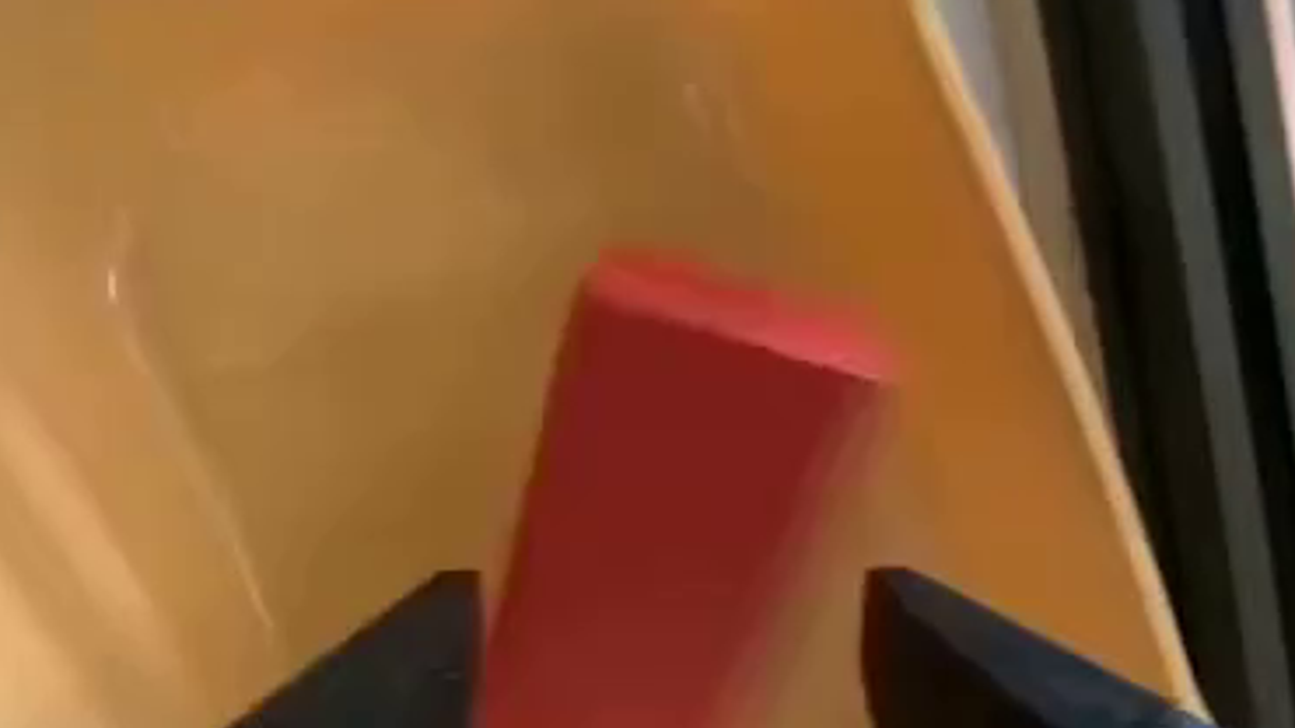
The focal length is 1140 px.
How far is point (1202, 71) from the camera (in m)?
0.15
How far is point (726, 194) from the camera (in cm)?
13.0
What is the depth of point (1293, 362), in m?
0.16
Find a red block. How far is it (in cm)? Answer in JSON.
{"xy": [684, 498], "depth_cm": 11.6}
